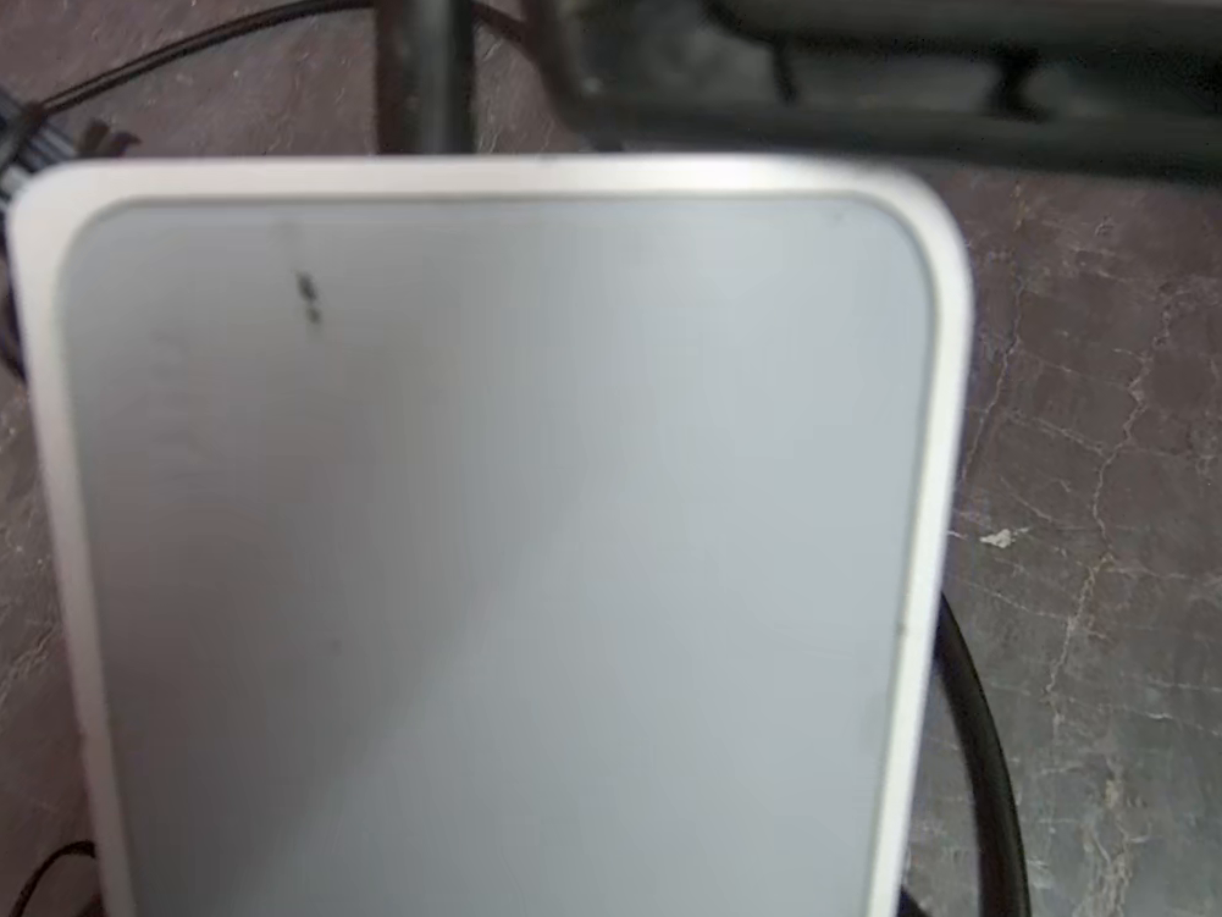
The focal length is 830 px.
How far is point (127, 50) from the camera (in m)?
0.38
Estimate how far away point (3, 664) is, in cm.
23.4
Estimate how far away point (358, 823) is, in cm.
6.9
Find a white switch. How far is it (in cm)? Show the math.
Position in the image: (496, 648)
Opposite edges: (67, 652), (932, 652)
Size in pixels = 932 - 67 = 865 px
Real size ≈ 6.9 cm
Depth = focal length * real size / size in pixels = 830 * 6.9 / 865 = 6.6 cm
